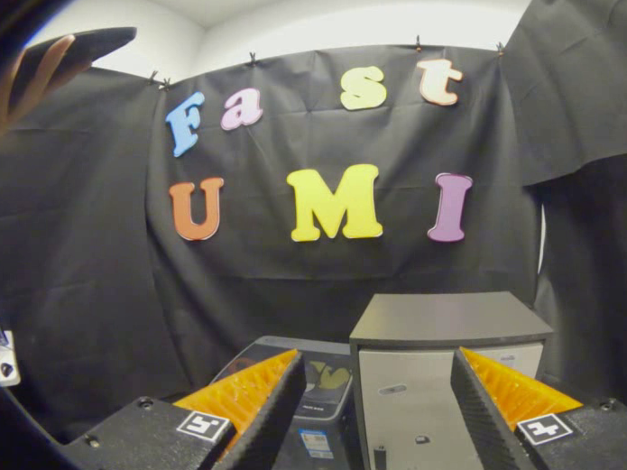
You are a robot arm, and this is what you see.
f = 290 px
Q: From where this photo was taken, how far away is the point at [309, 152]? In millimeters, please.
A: 1125 mm
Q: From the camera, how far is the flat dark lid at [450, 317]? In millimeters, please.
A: 517 mm
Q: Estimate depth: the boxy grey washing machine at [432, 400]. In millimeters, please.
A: 427 mm
